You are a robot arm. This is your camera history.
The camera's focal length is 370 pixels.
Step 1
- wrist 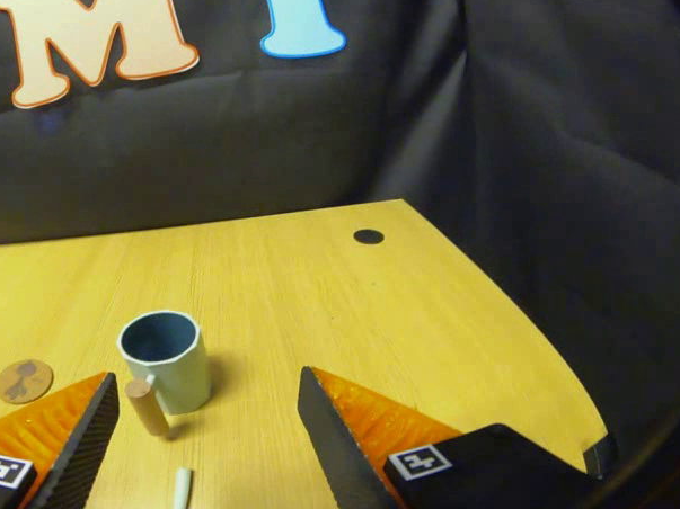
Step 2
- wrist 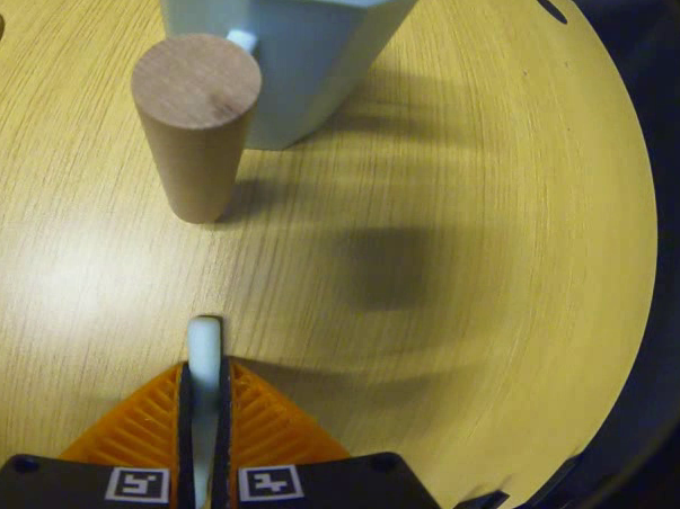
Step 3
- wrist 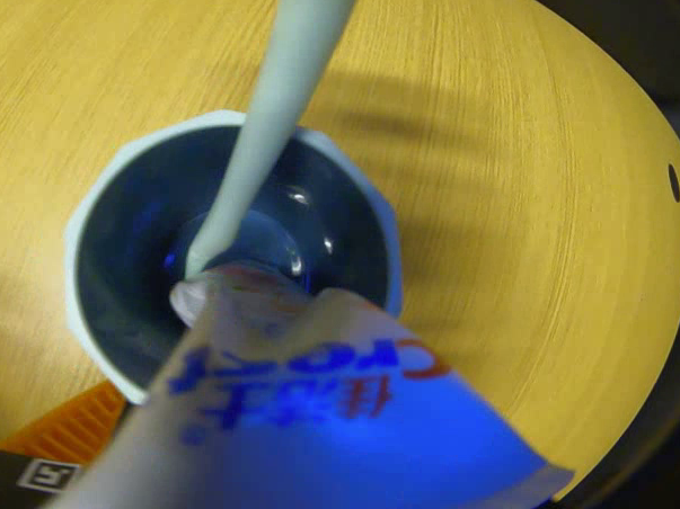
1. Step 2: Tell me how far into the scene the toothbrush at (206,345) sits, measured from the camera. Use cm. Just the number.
12.8
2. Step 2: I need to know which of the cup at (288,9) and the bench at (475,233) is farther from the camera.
bench
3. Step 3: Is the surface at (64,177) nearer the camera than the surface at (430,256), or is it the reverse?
surface at (64,177)
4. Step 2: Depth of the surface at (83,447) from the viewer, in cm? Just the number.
6.7
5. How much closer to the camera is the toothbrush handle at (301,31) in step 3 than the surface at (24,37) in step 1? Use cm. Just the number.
30.4
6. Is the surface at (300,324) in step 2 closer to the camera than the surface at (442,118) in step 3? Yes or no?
yes
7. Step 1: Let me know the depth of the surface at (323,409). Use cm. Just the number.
12.9
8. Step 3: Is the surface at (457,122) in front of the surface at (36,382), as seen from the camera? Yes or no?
no
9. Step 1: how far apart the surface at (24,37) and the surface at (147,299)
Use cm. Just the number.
59.5
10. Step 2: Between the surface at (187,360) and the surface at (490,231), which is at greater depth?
surface at (490,231)
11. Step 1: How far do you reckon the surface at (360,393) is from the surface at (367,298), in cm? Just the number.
35.5
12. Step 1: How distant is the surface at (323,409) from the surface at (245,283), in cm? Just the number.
40.1
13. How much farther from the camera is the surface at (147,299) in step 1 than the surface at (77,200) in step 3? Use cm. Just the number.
30.4
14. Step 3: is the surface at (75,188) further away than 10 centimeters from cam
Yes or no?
yes
